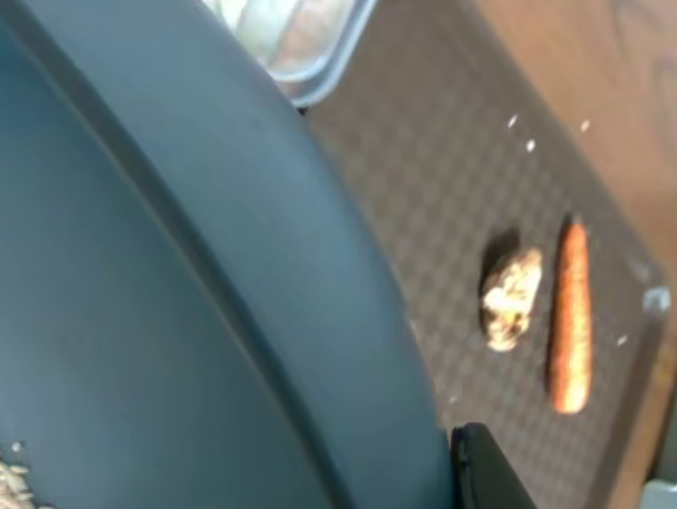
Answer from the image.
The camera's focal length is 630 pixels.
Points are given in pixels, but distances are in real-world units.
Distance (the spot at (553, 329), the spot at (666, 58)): 27.6 centimetres
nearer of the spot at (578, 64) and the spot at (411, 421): The spot at (411, 421)
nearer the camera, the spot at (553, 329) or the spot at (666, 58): The spot at (553, 329)
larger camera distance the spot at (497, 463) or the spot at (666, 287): The spot at (666, 287)
